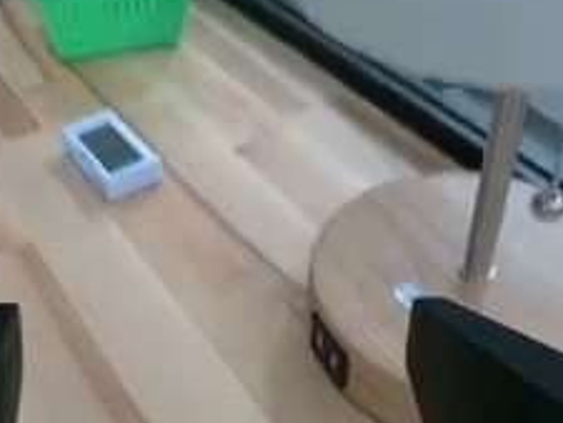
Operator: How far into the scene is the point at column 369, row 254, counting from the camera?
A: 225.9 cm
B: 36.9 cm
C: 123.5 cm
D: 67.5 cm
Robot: B
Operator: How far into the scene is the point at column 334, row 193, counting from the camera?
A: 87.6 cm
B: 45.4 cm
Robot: B
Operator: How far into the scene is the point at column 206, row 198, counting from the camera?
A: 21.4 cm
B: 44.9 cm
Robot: B
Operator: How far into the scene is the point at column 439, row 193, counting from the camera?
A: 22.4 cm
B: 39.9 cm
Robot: B
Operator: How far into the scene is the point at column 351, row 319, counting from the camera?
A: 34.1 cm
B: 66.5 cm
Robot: A
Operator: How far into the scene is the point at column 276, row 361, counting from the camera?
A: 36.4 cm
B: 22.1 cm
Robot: A
